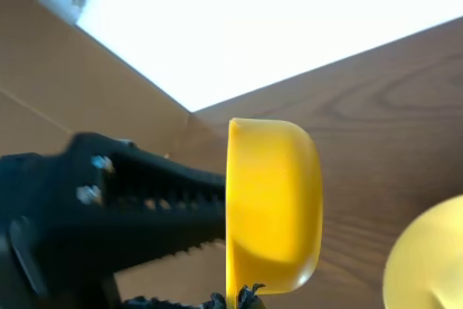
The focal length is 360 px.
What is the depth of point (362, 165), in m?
0.435
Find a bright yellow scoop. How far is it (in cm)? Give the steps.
Pixel: (274, 180)
Opposite edges: (274, 121), (274, 292)
Size in pixels = 292 − 121 = 171 px
Real size ≈ 5.1 cm
Depth = focal length × real size / size in pixels = 360 × 5.1 / 171 = 10.7 cm
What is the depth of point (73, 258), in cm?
8.7
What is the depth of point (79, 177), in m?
0.106
